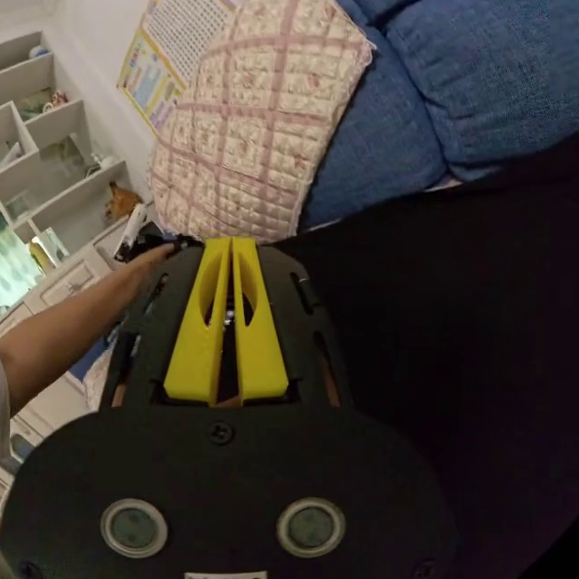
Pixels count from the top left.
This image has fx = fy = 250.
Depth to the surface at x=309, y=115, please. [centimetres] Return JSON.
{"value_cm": 42.2}
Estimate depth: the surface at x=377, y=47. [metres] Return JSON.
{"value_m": 0.325}
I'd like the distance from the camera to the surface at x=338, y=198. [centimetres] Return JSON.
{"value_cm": 51.9}
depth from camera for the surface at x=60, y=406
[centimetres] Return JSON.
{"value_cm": 100.3}
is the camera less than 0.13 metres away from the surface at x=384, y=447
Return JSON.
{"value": true}
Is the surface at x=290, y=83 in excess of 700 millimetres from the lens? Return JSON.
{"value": false}
